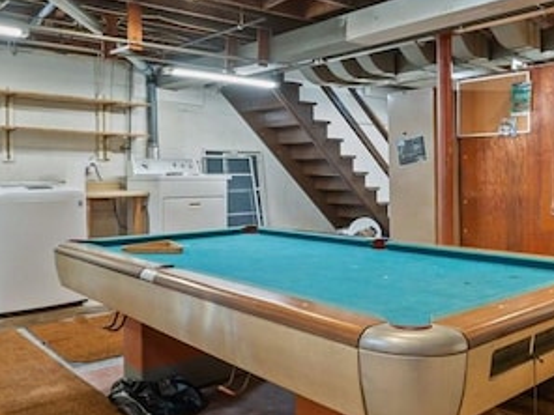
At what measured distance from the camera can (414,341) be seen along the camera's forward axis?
126 centimetres

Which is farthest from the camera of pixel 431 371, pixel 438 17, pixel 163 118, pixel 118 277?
pixel 163 118

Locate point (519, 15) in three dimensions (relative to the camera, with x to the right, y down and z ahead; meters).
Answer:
(1.56, -1.23, 3.54)

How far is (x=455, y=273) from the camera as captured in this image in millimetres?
2244

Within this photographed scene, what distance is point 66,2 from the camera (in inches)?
137

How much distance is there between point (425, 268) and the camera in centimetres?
242

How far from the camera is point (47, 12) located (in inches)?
169

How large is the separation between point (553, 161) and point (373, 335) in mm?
3495

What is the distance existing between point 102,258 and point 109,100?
4029 mm

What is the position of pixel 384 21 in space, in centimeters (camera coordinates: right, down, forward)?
(76, -132, 393)

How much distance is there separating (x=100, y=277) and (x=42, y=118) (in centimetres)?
391

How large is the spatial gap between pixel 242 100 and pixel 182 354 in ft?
14.8

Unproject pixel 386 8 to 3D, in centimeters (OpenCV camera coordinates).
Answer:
(77, -141, 391)

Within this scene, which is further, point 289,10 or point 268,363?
point 289,10

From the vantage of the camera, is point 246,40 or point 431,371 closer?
point 431,371

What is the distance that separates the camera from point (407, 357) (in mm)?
1240

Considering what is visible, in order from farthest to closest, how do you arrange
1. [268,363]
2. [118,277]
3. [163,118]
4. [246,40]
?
1. [163,118]
2. [246,40]
3. [118,277]
4. [268,363]

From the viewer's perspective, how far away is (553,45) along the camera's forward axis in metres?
4.41

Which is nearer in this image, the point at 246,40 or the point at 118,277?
the point at 118,277

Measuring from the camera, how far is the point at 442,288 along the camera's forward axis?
76.5 inches

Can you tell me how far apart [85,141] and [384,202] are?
3.80m

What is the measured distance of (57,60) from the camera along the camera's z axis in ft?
19.6

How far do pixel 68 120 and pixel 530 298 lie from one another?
18.1 ft
